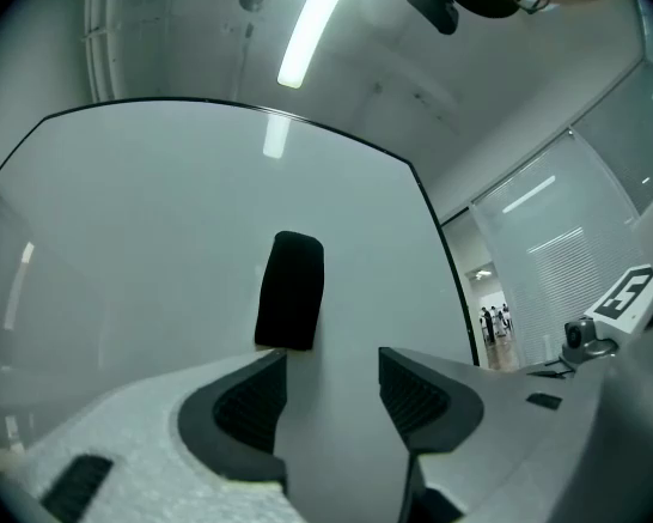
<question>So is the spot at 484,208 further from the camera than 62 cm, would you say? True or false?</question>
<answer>true</answer>
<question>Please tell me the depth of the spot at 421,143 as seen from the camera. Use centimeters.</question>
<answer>~202.8 cm</answer>
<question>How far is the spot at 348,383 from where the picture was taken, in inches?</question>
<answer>~6.7 in</answer>
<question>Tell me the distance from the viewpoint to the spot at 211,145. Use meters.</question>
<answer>~0.228 m</answer>
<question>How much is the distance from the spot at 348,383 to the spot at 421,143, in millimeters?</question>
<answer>~2859 mm</answer>
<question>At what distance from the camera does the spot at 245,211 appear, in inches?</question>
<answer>~8.2 in</answer>
